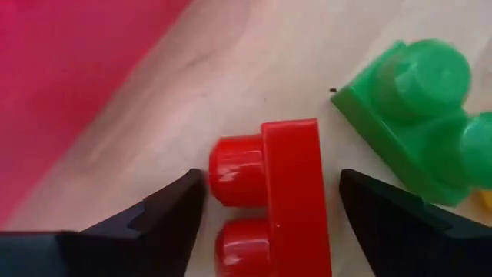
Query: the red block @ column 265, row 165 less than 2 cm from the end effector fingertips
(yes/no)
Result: No
